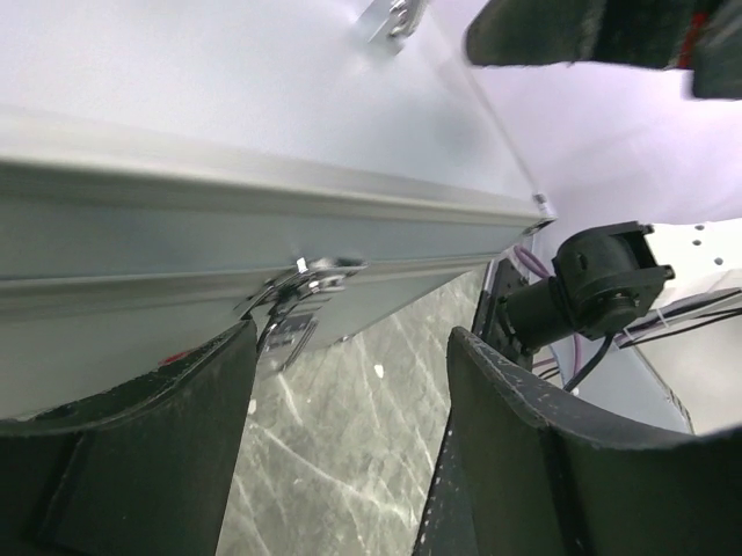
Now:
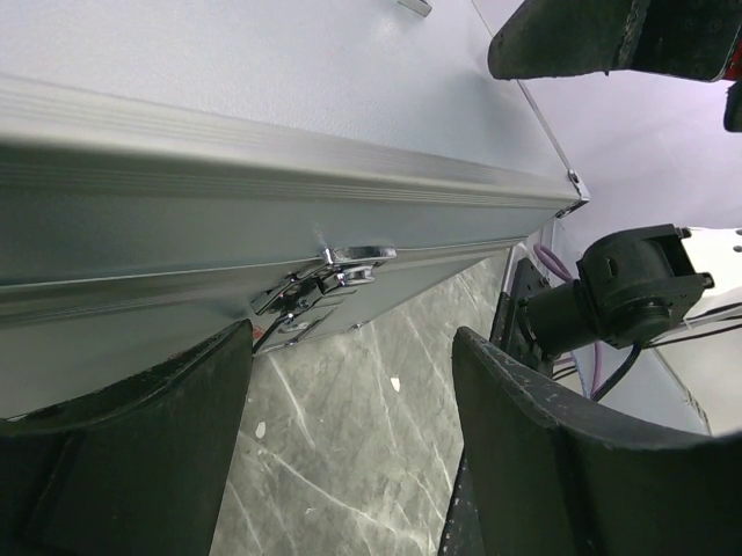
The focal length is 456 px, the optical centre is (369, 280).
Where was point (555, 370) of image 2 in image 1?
[538, 366]
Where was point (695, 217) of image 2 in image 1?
[666, 218]
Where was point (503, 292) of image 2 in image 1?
[484, 290]
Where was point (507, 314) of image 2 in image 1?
[487, 310]
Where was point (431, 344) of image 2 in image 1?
[413, 336]
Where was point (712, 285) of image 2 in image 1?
[673, 276]
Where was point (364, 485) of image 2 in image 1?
[349, 461]
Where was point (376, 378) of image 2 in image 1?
[360, 364]
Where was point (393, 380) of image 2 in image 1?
[377, 367]
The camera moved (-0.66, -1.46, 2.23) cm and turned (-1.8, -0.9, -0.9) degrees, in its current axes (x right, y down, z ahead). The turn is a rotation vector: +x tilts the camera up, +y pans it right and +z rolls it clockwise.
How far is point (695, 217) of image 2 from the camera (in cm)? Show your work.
In image 1: (666, 218)
Lens distortion: small
With the camera's turn undone = (666, 218) rotated by (1.8, 0.9, 0.9) degrees = (679, 207)
Parallax in x = 679 - 695 = -16 px
Pixels from centre = 679 - 369 = 310 px
Depth = (focal length × move right - pixels from centre × move ahead) / parallax = (456 × (-0.66) - 310 × 2.23) / (-16) = (-300.96 - 691.3) / (-16) = -992.26 / (-16) = 62.0 cm
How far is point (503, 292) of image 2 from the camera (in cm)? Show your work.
In image 1: (484, 290)
Lens distortion: small
With the camera's turn undone = (484, 290) rotated by (1.8, 0.9, 0.9) degrees = (492, 278)
Parallax in y = 278 - 292 = -14 px
Pixels from centre = 278 - 280 = -2 px
Depth = (focal length × move down - pixels from centre × move ahead) / parallax = (456 × (-1.46) - (-2) × 2.23) / (-14) = (-665.76 - (-4.46)) / (-14) = -661.3 / (-14) = 47.2 cm
